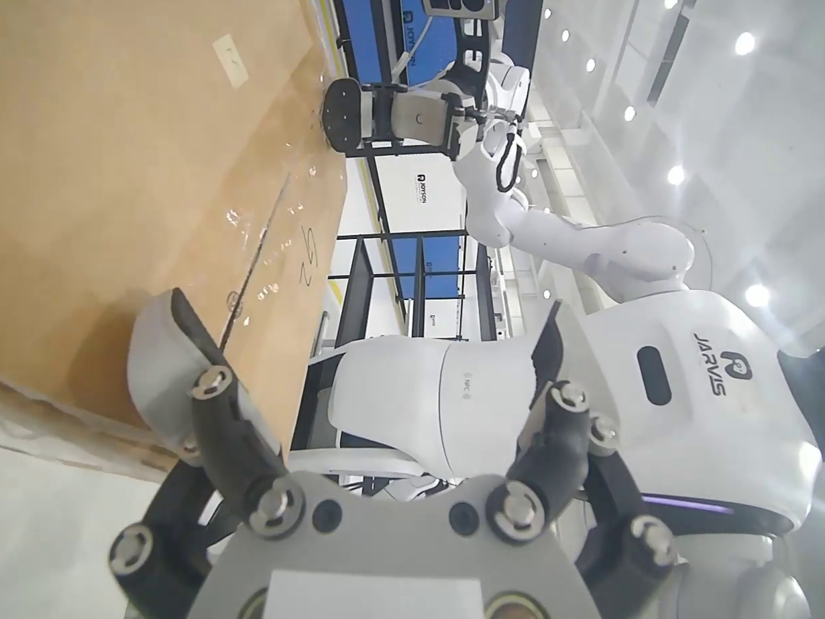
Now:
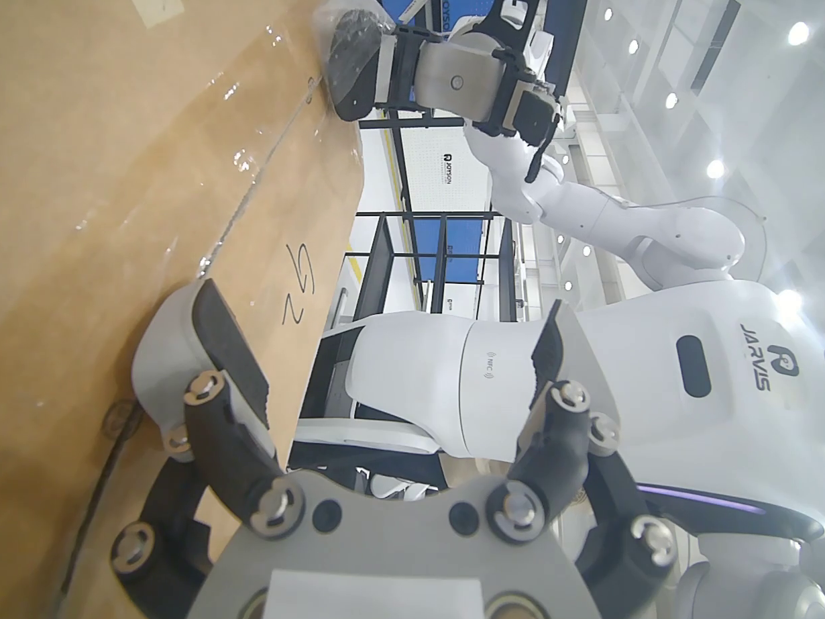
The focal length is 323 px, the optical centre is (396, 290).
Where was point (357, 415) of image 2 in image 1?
[342, 444]
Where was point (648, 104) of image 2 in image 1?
[608, 118]
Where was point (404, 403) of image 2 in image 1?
[387, 428]
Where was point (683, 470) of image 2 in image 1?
[653, 476]
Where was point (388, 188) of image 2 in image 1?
[365, 210]
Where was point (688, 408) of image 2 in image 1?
[652, 416]
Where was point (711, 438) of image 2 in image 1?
[675, 444]
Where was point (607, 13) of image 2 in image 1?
[564, 34]
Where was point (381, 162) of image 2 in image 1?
[358, 186]
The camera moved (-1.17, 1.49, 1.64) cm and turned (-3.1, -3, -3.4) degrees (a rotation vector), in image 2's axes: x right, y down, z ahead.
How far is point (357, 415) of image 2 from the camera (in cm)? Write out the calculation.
Same point in image 1: (342, 444)
Lens distortion: small
With the camera's turn undone = (342, 444) rotated by (3.1, 3, 3.4) degrees = (352, 419)
Disparity in x = 352 - 357 = -5 px, too small to triangulate
Depth by eye ≈ 54.7 cm
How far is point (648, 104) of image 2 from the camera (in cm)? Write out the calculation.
Same point in image 1: (608, 118)
Lens distortion: too large to triangulate
Depth by eye ≈ 438.4 cm
